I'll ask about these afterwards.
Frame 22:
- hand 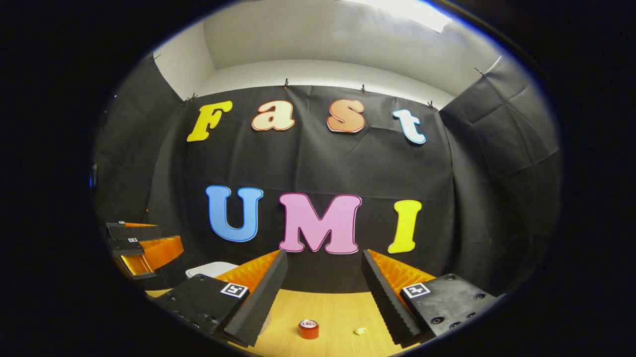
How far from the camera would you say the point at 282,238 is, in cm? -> 65.4 centimetres.
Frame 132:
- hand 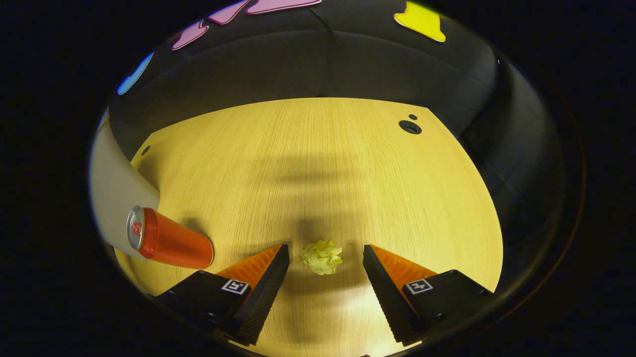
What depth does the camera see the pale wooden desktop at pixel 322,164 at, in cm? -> 24.4 centimetres.
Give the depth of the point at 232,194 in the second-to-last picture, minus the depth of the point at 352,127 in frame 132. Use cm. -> 36.2 centimetres.
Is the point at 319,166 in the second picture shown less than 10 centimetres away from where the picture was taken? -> Nope.
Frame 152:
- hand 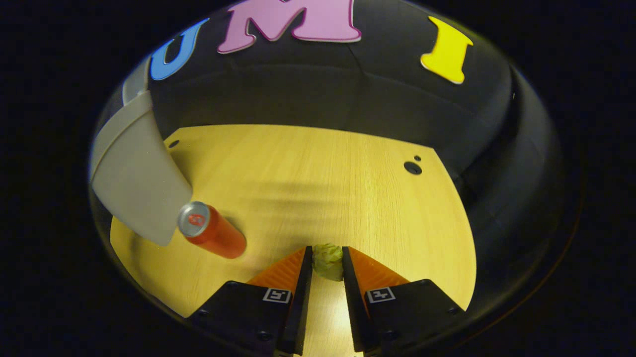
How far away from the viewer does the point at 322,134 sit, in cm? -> 47.1 centimetres.
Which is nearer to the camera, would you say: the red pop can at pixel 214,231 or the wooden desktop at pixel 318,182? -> The red pop can.
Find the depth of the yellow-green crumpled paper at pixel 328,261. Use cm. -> 12.1 centimetres.
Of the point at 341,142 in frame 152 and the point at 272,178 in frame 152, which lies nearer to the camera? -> The point at 272,178 in frame 152.
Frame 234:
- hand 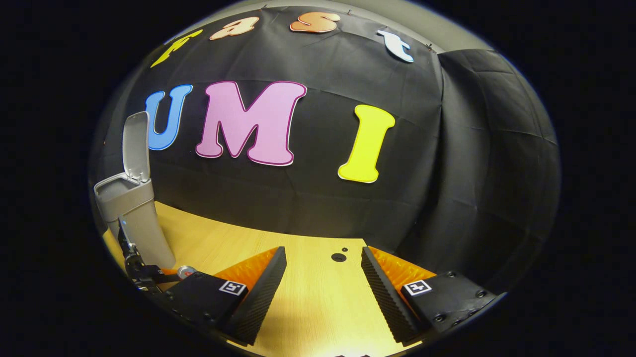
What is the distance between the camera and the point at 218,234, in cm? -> 48.6 centimetres.
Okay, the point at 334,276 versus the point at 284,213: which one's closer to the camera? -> The point at 334,276.
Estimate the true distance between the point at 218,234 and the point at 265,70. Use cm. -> 69.4 centimetres.
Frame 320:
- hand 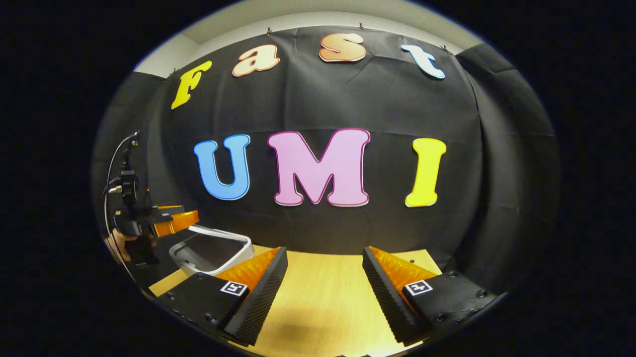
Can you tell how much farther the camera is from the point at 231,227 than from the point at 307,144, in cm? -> 18.5 centimetres.
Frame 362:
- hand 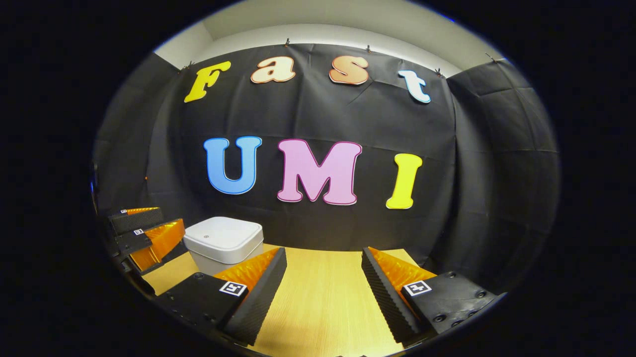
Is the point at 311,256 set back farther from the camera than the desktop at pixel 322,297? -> Yep.
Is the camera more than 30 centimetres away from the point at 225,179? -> Yep.
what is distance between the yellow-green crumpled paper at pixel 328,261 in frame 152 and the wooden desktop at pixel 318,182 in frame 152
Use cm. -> 21.5 centimetres.
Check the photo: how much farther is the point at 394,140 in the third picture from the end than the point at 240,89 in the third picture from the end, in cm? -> 16.4 centimetres.
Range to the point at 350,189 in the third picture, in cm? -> 31.4 centimetres.
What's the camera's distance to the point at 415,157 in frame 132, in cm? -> 25.6 centimetres.
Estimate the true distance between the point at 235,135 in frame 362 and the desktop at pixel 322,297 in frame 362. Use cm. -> 84.6 centimetres.
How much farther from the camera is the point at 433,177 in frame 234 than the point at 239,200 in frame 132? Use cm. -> 43.5 centimetres.
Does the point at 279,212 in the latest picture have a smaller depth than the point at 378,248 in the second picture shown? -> Nope.
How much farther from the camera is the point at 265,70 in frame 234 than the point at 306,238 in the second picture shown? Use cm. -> 20.1 centimetres.
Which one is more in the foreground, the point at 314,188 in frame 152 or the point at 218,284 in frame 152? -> The point at 218,284 in frame 152.
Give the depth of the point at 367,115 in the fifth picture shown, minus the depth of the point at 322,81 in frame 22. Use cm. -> -66.6 centimetres.
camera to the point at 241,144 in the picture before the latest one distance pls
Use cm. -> 54.8 centimetres.
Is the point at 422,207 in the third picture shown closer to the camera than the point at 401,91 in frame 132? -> Yep.
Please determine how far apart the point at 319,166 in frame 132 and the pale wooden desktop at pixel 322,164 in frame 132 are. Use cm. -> 0.7 centimetres.
